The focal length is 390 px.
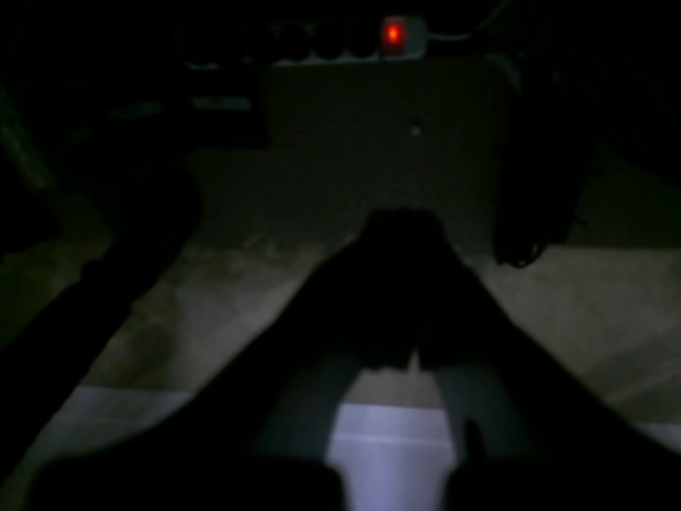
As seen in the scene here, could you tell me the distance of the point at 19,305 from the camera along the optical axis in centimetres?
102.1

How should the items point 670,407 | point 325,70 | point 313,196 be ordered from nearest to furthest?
point 325,70 < point 313,196 < point 670,407

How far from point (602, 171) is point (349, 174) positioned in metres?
0.423

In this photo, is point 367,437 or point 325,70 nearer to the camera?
point 325,70

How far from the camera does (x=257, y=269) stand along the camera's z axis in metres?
0.827

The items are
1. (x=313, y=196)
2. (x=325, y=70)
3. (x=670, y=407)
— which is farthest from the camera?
(x=670, y=407)

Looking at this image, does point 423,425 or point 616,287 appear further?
point 423,425

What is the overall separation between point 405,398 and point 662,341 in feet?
2.107

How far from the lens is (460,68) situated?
0.529 meters

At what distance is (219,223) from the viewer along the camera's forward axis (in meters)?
0.774

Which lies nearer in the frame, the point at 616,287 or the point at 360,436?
the point at 616,287

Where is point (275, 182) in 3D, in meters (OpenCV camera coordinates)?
(-0.111, -0.129, 0.697)

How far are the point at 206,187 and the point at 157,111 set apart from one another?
15.8 centimetres

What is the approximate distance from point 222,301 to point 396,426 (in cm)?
57.0

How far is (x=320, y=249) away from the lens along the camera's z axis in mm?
769

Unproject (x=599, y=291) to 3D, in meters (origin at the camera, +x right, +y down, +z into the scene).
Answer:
(0.524, 0.072, 0.718)

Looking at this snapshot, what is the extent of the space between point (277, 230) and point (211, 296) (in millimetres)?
257

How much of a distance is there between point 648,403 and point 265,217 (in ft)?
3.396

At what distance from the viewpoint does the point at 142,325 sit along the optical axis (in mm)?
1003

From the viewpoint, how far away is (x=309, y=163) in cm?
66.4

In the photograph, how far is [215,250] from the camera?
818 millimetres

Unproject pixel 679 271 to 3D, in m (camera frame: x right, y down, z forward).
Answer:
(0.659, 0.030, 0.664)

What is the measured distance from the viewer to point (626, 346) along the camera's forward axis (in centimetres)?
78.7
